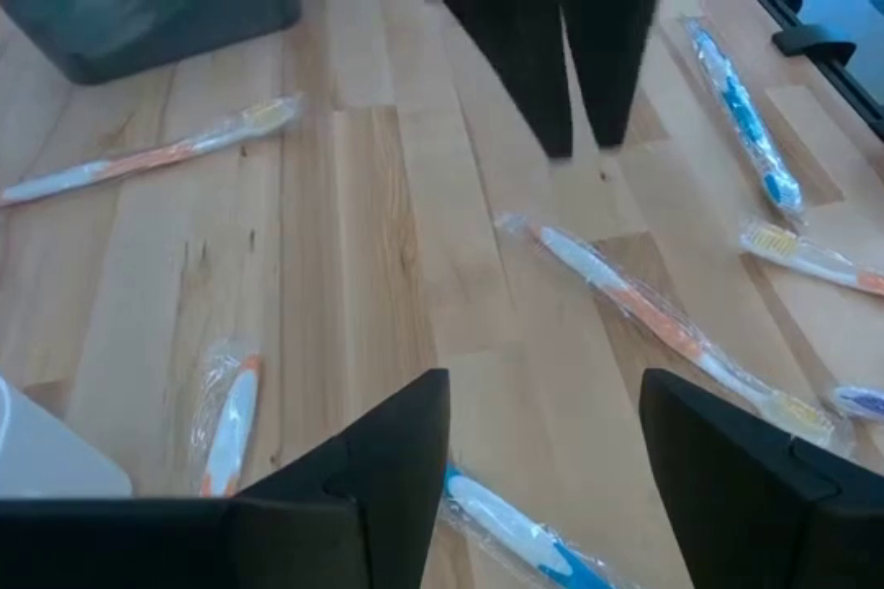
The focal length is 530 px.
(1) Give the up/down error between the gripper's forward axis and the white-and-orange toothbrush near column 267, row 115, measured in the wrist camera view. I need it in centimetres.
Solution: Up: 5.1 cm
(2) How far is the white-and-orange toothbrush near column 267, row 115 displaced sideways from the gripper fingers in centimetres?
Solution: Left: 16.7 cm
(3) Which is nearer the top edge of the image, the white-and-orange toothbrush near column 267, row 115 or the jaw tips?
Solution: The white-and-orange toothbrush near column 267, row 115
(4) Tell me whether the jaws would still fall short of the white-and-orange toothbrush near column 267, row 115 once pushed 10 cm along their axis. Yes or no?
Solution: Yes
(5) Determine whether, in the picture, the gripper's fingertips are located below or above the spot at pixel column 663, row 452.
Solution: Above
